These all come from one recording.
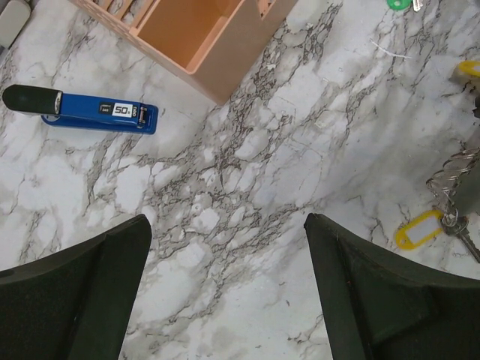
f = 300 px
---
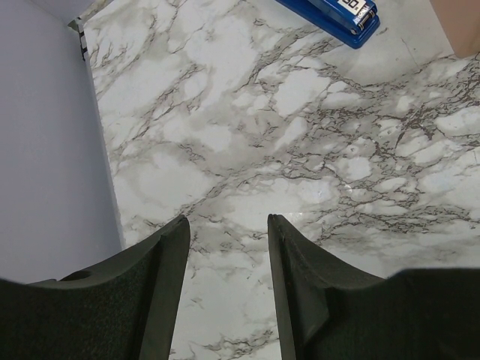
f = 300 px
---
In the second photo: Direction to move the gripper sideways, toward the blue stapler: right.
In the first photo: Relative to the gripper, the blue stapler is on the left.
